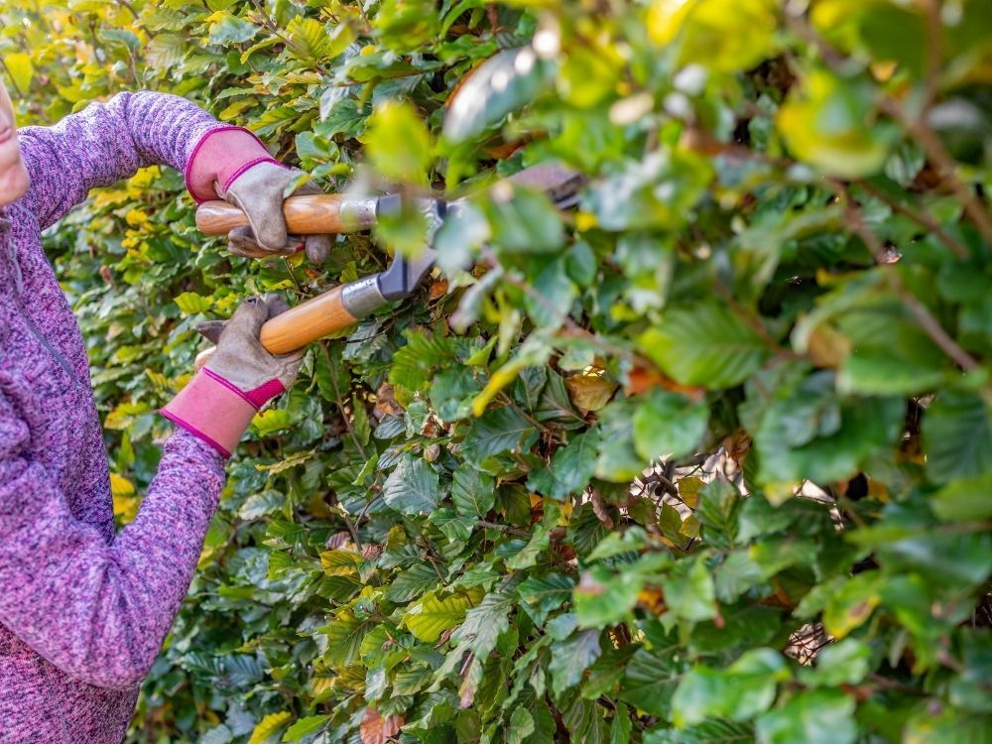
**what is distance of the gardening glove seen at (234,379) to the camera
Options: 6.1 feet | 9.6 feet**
6.1 feet

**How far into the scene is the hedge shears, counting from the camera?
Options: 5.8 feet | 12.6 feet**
5.8 feet

